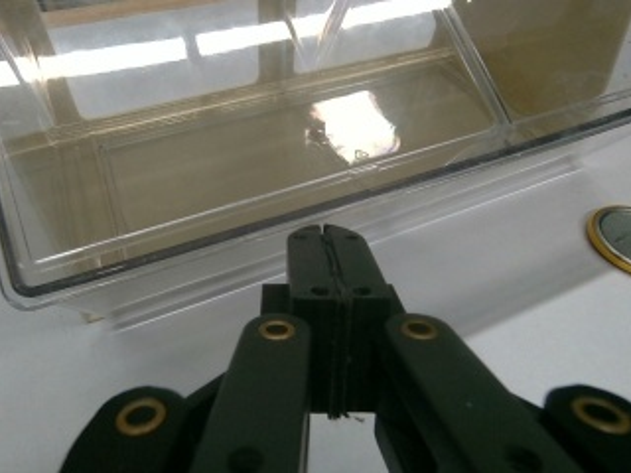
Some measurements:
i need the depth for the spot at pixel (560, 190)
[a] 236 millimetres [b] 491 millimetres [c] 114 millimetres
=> [a]
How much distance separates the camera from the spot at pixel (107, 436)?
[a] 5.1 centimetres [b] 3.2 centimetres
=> [a]
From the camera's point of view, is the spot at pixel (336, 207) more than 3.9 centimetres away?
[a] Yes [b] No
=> [a]
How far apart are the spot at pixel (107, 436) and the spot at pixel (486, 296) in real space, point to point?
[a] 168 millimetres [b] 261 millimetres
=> [a]
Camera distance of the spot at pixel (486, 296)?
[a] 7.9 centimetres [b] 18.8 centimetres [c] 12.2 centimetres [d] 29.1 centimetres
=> [b]
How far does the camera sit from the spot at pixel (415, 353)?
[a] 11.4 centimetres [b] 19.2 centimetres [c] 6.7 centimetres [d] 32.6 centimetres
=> [c]
